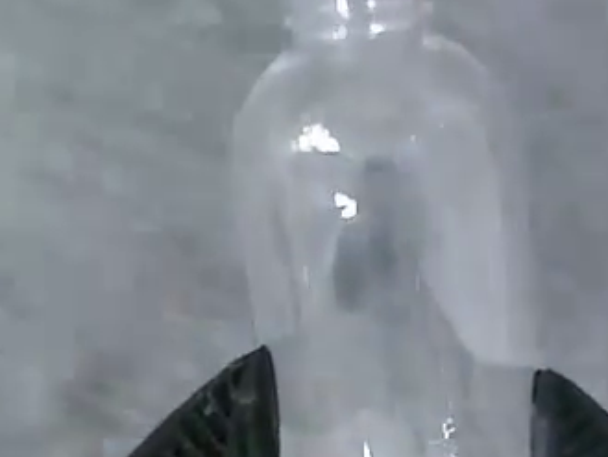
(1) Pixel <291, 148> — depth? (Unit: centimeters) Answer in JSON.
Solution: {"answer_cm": 13.4}
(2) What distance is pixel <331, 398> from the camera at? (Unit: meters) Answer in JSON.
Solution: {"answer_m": 0.142}
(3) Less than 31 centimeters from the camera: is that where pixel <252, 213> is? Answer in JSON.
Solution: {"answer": true}
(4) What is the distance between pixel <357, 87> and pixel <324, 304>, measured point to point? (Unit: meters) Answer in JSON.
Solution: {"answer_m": 0.036}
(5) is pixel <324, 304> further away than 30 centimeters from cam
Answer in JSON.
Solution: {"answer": false}
